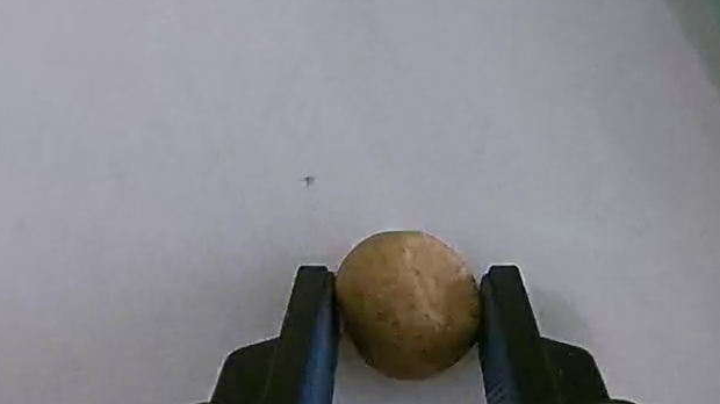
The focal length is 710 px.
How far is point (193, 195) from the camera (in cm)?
13.5
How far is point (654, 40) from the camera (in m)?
0.142
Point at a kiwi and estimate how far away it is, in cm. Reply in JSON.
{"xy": [407, 316], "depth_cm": 10.7}
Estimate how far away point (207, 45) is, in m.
0.144
